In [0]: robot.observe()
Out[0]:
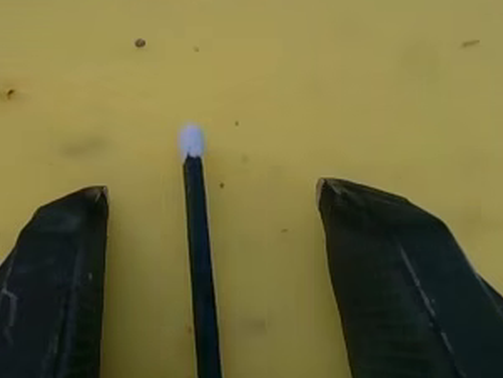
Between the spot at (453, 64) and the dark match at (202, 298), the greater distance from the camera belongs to the spot at (453, 64).
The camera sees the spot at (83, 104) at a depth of 4.8 inches.
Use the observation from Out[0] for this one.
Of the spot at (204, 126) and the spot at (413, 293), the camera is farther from the spot at (204, 126).
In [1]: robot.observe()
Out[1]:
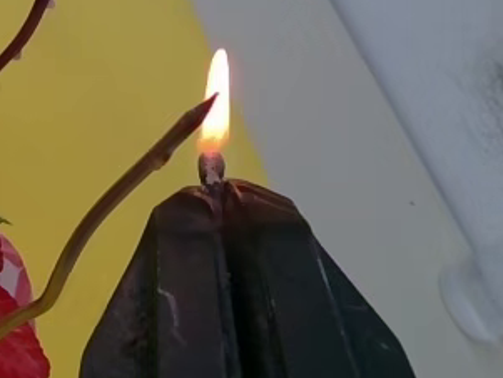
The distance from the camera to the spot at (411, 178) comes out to 27.3 inches.
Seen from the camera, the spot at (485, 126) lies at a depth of 27.6 inches.
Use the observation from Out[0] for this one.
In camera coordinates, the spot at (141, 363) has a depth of 3.8 inches.
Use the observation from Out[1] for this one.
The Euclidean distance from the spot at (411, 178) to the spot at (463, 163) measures 2.5 inches.
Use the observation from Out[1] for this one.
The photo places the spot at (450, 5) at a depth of 28.3 inches.
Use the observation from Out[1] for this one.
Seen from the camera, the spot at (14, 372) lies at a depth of 7.2 inches.
